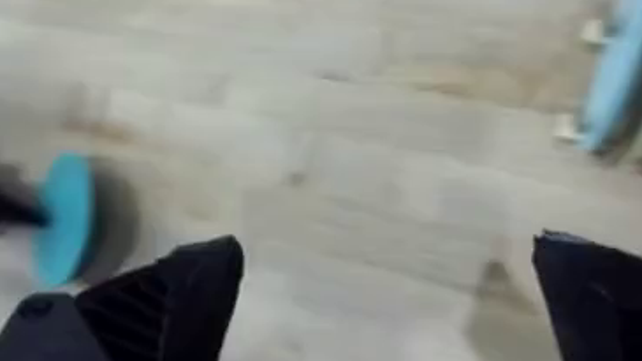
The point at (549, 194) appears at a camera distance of 16.9 inches.
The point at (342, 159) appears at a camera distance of 19.5 inches.
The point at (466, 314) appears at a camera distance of 17.3 inches.
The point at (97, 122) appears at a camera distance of 23.4 inches.
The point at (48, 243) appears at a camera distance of 23.1 inches.
